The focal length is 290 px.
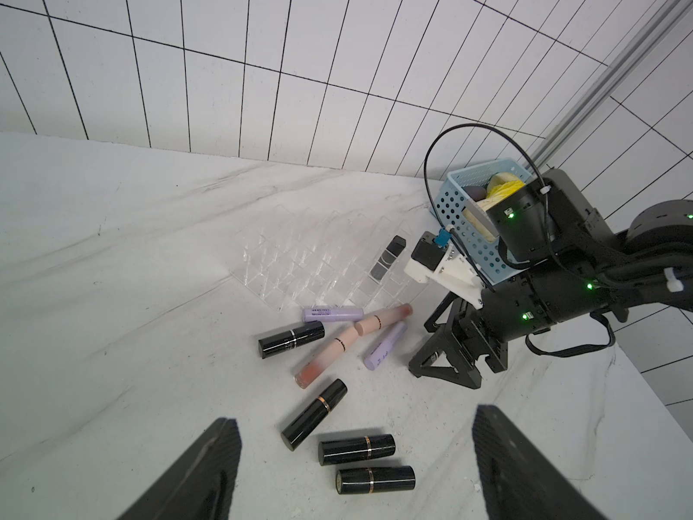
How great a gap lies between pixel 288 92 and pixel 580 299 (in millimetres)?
455

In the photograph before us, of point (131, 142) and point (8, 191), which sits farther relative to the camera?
point (131, 142)

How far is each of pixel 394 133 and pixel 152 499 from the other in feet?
2.004

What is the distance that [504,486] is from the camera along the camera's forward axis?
0.075m

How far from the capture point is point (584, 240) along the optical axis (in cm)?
23.3

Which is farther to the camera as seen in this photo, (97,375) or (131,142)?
(131,142)

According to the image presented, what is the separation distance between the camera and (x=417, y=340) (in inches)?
16.26

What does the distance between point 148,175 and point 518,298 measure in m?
0.475

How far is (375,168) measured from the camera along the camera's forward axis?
0.639 metres

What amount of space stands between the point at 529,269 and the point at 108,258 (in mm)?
437

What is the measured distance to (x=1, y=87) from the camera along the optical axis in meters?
0.350

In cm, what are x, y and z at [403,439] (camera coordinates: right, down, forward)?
(6.4, 18.9, 33.0)

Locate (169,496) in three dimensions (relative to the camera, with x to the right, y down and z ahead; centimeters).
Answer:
(-3.8, 4.7, 6.1)

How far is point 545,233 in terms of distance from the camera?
249 mm

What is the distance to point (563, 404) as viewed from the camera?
0.445 m

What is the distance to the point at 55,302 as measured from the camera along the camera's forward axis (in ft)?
0.916

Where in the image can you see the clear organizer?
(314, 265)

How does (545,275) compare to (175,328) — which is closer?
(545,275)
